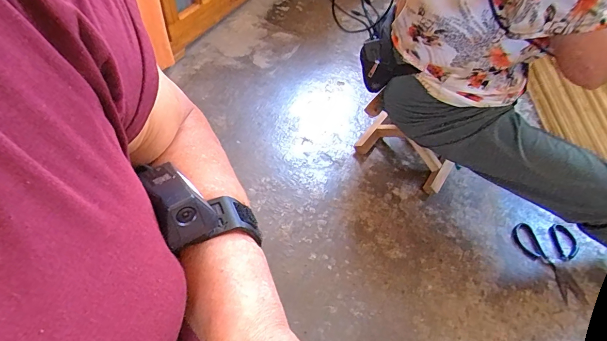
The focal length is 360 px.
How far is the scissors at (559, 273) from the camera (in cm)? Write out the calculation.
Edges: (519, 222), (586, 303)
Real span across the view: about 23.9 cm
Span in the image = sqrt((586 - 519)^2 + (303 - 222)^2) = 105 px
Distance = focal length * real span / span in the image = 360 * 23.9 / 105 = 81.9 cm
